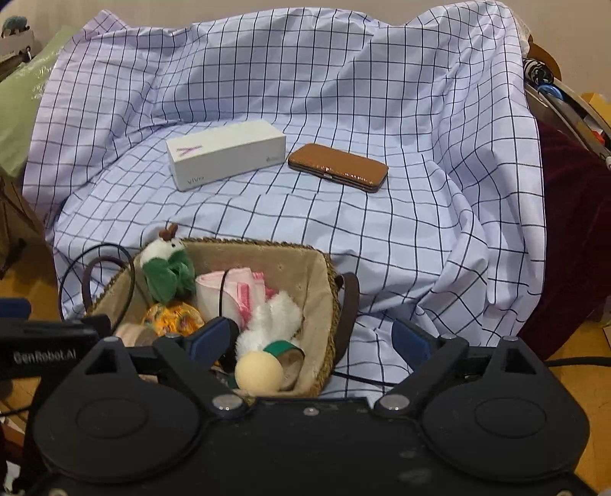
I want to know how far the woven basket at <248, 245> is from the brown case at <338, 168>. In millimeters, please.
193
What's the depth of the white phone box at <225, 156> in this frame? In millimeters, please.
391
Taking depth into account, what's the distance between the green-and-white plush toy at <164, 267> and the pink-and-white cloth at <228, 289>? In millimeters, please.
72
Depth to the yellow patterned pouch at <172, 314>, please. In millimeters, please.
256
